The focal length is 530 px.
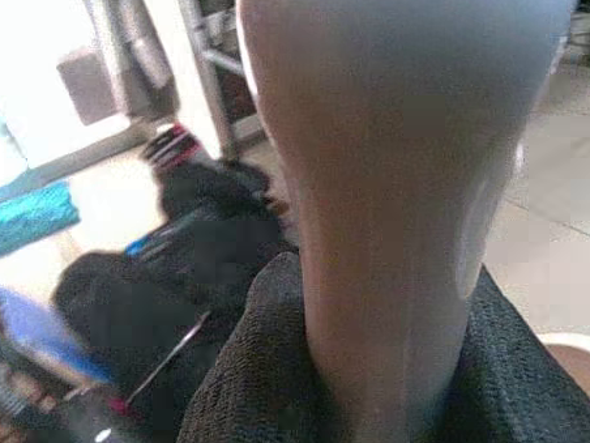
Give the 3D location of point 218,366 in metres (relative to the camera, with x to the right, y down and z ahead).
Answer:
(-0.010, 0.019, 0.069)

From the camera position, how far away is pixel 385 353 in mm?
59

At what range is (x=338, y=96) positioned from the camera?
2.51 inches

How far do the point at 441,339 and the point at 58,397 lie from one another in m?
0.773

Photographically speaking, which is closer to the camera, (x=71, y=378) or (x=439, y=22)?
(x=439, y=22)

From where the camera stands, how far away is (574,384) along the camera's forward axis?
6.1 centimetres

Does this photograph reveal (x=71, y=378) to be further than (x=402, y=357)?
Yes

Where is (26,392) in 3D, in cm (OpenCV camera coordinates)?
(-34.0, 21.8, 68.7)

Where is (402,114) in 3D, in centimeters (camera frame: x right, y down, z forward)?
(1.3, -1.2, 6.2)

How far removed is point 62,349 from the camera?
2.549ft

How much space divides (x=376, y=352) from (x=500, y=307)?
2.3cm

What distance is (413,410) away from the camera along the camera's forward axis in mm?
65

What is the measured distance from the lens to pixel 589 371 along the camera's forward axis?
1.713 feet

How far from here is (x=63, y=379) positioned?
0.726 metres

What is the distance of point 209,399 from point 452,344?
29 mm

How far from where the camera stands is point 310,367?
0.066 meters

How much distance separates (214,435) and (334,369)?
0.016m

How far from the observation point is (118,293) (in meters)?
0.793

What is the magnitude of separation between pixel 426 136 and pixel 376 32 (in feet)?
0.043
